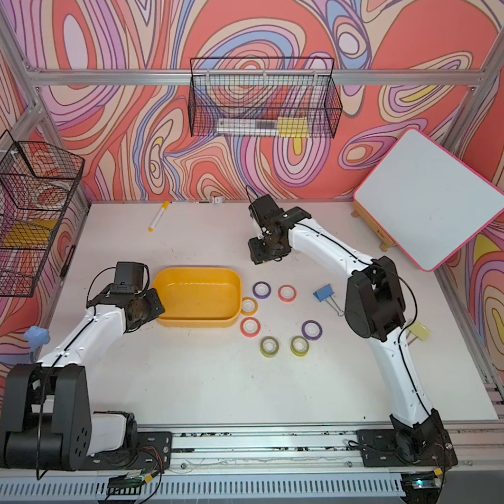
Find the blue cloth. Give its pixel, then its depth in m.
(37, 337), 0.670 m
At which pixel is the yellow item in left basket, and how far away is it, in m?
(30, 233), 0.725 m
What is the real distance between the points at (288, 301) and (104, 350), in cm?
55.7
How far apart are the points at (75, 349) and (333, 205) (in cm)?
96.7
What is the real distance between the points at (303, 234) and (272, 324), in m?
0.336
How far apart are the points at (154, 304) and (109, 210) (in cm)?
56.0
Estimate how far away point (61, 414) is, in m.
0.419
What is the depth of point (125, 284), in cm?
70.5
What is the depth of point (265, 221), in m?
0.828
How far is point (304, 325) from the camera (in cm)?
92.9
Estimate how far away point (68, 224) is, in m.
1.162
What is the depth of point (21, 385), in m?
0.428
